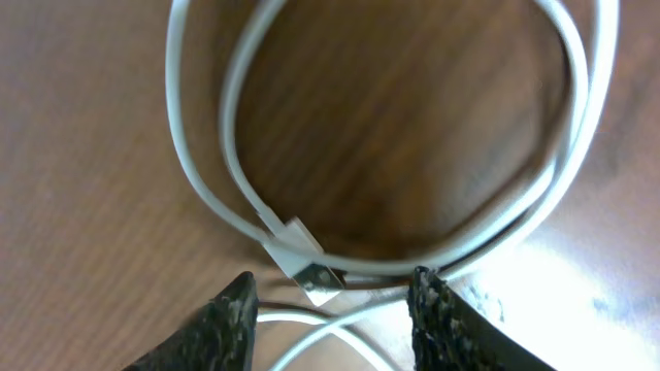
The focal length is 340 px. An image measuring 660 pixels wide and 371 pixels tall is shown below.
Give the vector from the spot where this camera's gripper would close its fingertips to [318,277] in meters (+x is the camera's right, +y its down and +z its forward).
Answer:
(-0.003, -0.005, 0.013)

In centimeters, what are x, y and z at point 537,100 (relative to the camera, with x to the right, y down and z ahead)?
(5.3, -2.1, 8.4)

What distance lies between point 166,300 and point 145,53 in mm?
87

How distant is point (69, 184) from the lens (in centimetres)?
12.3

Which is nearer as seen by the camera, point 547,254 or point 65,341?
point 547,254

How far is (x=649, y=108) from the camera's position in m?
0.080

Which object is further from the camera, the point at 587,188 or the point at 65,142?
the point at 65,142

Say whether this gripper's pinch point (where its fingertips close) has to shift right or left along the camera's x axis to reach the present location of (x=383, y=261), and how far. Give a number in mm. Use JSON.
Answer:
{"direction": "right", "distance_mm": 17}

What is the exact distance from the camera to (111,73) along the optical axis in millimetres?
109

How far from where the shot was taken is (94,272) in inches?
5.10

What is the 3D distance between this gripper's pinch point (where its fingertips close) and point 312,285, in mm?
15

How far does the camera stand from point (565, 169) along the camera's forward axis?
0.086 metres

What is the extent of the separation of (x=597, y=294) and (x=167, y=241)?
0.441 ft

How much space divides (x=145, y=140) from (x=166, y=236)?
0.112 ft

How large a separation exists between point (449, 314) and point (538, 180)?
0.145 ft

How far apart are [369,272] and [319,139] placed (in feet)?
0.144

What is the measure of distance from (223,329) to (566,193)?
0.303 feet

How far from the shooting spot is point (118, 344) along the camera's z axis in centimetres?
13.5

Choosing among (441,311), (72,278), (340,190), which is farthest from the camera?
(72,278)

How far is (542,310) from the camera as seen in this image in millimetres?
95

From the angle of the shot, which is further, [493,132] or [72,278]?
[72,278]

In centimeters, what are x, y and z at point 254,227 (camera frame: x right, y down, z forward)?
(-2.4, 1.4, 11.0)

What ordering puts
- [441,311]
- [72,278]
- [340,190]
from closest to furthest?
[441,311] → [340,190] → [72,278]

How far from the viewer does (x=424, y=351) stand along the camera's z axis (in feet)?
0.296

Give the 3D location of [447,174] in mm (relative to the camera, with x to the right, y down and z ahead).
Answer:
(33, -3, 93)

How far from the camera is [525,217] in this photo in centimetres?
9.1

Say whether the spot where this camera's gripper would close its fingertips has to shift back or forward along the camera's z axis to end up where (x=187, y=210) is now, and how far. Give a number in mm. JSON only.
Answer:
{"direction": "forward", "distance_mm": 20}
